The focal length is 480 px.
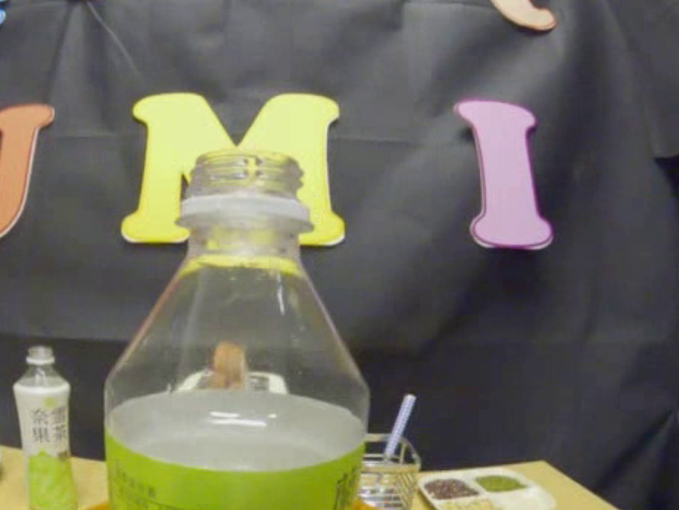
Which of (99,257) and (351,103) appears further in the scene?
(351,103)

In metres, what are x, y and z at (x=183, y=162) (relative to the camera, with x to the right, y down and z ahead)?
(-0.237, -0.171, 0.707)

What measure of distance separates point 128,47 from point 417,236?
0.63 metres

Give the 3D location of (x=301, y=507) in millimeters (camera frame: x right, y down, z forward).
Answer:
(-5, 54, 77)

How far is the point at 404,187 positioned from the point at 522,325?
316 mm

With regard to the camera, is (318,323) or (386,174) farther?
(386,174)

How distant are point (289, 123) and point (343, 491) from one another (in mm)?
735

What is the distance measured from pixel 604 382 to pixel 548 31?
0.80 m

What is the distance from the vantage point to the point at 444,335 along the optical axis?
718 mm

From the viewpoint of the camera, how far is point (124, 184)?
68.3 centimetres

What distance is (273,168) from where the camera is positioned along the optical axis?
104mm

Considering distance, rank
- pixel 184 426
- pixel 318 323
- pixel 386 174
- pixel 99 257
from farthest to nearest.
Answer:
pixel 386 174 > pixel 99 257 > pixel 318 323 > pixel 184 426

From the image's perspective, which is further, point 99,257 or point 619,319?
point 619,319

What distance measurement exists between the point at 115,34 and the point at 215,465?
0.92 m

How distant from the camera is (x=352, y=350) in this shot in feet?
2.28

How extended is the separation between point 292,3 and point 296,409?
3.038ft

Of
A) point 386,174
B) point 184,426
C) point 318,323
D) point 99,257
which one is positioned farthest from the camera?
point 386,174

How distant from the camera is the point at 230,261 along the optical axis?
98 mm

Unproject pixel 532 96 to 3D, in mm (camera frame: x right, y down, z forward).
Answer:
(380, -348, 799)

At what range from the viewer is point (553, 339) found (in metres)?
0.74

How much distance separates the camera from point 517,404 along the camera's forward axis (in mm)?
721

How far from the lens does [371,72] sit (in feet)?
2.59

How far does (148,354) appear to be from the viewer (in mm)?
86
